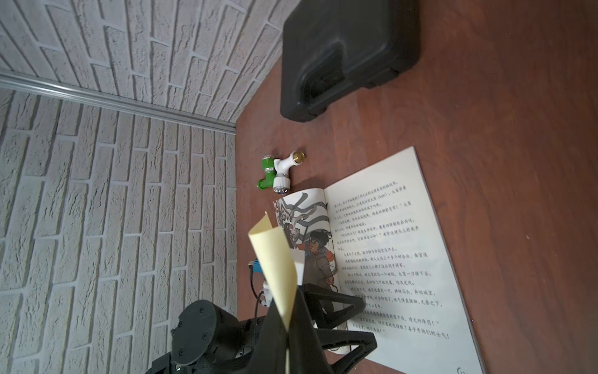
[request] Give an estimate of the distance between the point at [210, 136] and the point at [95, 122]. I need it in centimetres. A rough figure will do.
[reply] 36
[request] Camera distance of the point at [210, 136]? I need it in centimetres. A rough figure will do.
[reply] 88
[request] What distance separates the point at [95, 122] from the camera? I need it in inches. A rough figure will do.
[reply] 27
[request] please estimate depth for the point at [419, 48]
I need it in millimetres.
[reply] 246
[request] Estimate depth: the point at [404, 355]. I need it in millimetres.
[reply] 242
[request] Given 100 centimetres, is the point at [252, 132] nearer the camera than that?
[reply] Yes
